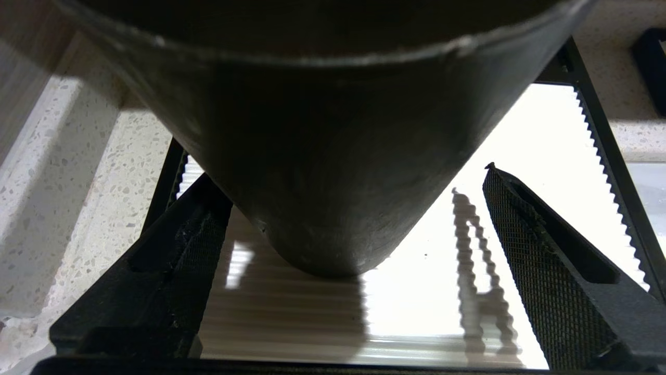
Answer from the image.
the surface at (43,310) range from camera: 18.7 centimetres.
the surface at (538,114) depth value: 17.3 centimetres.
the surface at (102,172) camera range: 23.1 centimetres.
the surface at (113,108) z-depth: 24.8 centimetres.
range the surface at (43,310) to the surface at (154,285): 17.3 centimetres.
